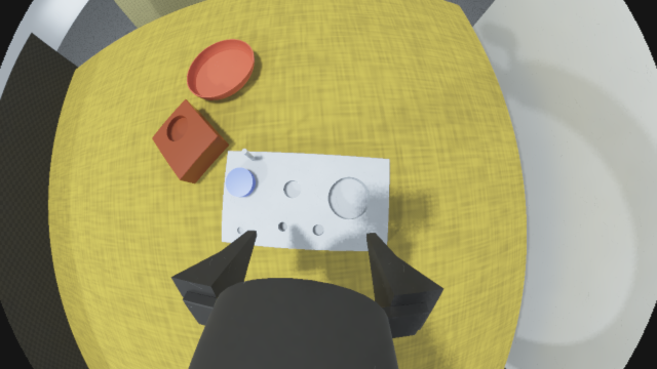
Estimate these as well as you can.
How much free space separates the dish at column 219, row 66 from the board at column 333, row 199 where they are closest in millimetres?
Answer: 68
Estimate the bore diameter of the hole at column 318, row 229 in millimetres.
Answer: 11
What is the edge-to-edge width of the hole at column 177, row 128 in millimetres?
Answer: 30
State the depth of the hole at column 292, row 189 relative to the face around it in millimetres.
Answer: 6
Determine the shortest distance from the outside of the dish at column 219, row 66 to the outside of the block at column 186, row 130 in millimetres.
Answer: 11
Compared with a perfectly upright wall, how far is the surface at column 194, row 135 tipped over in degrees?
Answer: 90
